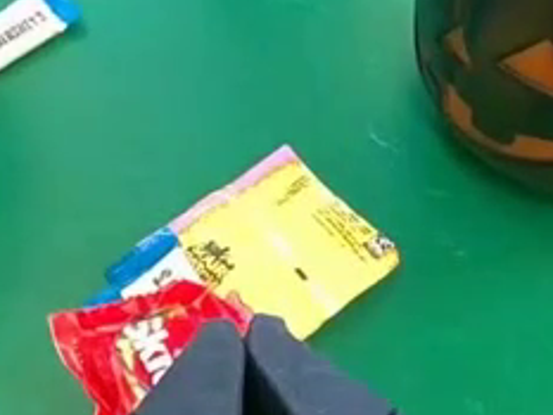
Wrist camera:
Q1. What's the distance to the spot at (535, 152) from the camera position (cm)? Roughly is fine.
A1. 30cm

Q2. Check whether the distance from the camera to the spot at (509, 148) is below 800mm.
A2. yes

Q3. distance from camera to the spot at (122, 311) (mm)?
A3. 290mm

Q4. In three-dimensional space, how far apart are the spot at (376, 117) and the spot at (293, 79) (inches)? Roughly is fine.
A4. 2in

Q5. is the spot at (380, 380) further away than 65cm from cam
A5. no

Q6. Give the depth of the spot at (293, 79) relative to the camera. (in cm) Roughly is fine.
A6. 38cm

